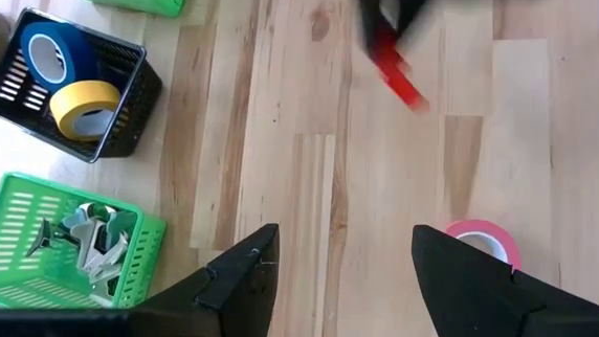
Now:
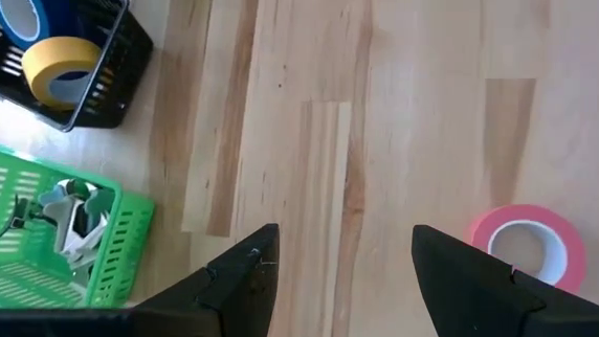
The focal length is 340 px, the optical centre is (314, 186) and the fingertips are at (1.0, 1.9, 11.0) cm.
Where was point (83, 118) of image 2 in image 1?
[104, 150]
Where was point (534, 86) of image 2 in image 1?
[482, 122]
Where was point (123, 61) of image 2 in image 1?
[137, 100]
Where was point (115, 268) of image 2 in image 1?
[134, 280]
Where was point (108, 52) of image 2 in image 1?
[128, 94]
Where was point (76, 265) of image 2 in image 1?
[96, 279]
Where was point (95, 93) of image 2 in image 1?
[114, 128]
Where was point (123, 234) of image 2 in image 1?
[141, 251]
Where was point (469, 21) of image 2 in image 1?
[430, 69]
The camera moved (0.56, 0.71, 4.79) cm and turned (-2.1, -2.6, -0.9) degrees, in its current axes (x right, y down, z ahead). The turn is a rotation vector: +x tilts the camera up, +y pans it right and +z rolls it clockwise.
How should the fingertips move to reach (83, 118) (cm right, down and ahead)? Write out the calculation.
Same point in image 1: (104, 150)
Lens distortion: small
With the camera's turn undone = (104, 150) rotated by (2.1, 2.6, 0.9) degrees = (125, 135)
Disparity in x = 125 - 83 = 42 px
Pixels from centre = 125 - 314 = -189 px
Depth = (focal length * move right - pixels from centre * move ahead) / disparity = (340 * 0.56 - (-189) * 4.79) / 42 = (190.4 - (-905.31)) / 42 = 1095.71 / 42 = 26.1 cm
Right of the camera: about -17.9 cm
Down from the camera: about -5.2 cm
Offset = (right, down, depth) - fingertips = (-17.9, -5.2, 26.1) - (1.0, 1.9, 11.0) = (-18.9, -7.1, 15.1) cm
If I closed now, would that point be between the fingertips? no
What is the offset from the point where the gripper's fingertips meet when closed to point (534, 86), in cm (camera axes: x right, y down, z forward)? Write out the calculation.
Same point in image 1: (482, 122)
Lens distortion: small
With the camera's turn undone = (482, 122) rotated by (2.1, 2.6, 0.9) degrees = (504, 110)
Disparity in x = 504 - 534 = -30 px
Pixels from centre = 504 - 314 = 190 px
Depth = (focal length * move right - pixels from centre * move ahead) / disparity = (340 * 0.56 - 190 * 4.79) / (-30) = (190.4 - 910.1) / (-30) = -719.7 / (-30) = 24.0 cm
Right of the camera: about 15.7 cm
Down from the camera: about -7.1 cm
Offset = (right, down, depth) - fingertips = (15.7, -7.1, 24.0) - (1.0, 1.9, 11.0) = (14.7, -9.0, 13.0) cm
If I closed now, would that point be between the fingertips? no
